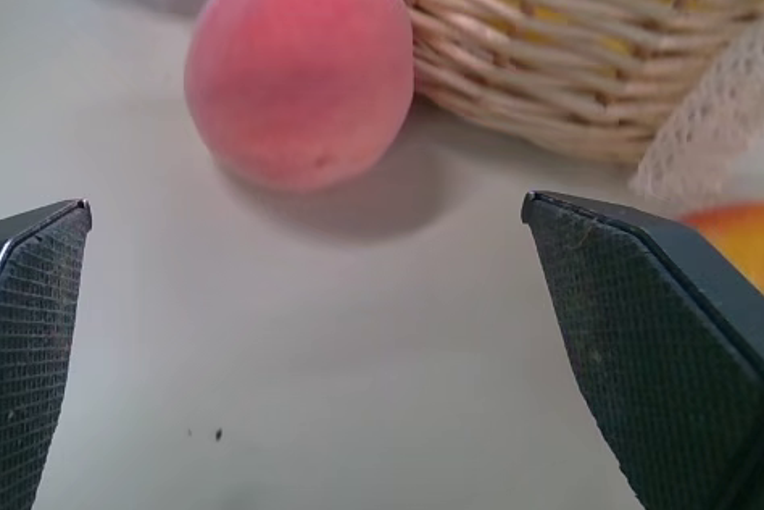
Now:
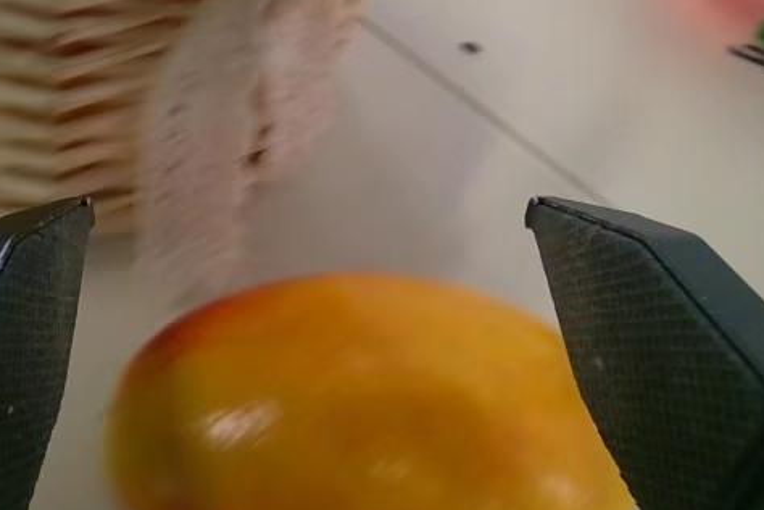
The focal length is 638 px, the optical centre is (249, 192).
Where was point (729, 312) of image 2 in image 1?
on the gripper
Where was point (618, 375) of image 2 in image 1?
on the gripper
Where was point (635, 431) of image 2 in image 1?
on the gripper
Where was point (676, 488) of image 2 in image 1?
on the gripper
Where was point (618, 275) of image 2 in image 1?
on the gripper
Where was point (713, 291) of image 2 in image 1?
on the gripper
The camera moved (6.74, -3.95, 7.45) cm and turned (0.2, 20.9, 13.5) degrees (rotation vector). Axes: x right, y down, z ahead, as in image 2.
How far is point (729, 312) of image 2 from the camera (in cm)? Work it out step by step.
Match in image 1: it moves with the camera, so can't triangulate
Estimated depth: about 6.3 cm
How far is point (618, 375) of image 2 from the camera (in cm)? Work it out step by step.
Match in image 1: it moves with the camera, so can't triangulate
Estimated depth: about 7.8 cm
